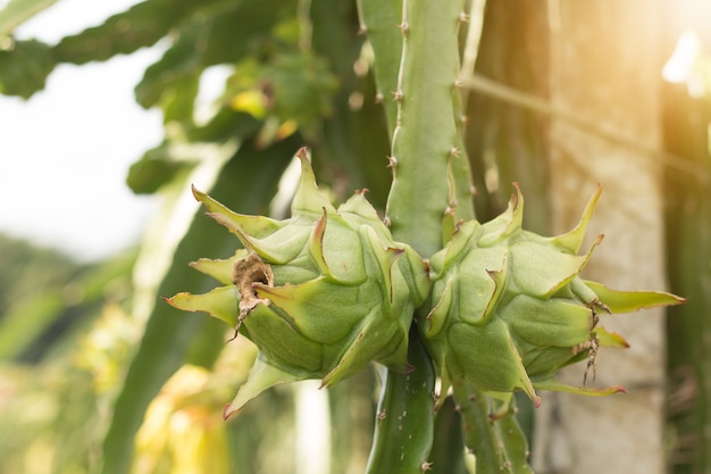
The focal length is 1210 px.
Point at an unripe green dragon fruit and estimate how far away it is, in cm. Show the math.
Pixel: (312, 290)
Opposite edges: (169, 299), (424, 299)
Size in pixels = 424 − 169 = 255 px
Physical size ≈ 11.5 cm
Distance = focal length × physical size / size in pixels = 1210 × 11.5 / 255 = 54.6 cm
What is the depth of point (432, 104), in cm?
61.7
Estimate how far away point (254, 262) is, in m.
0.546
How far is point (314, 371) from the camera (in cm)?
56.0
